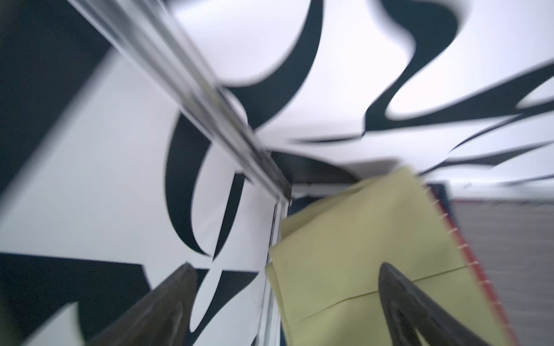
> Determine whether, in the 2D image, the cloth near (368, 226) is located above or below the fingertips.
above
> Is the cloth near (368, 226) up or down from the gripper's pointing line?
down
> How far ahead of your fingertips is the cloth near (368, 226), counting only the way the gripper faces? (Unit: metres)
~0.106 metres
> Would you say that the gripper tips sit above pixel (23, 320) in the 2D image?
yes
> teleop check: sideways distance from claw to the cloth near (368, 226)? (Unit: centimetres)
right 9.9 centimetres
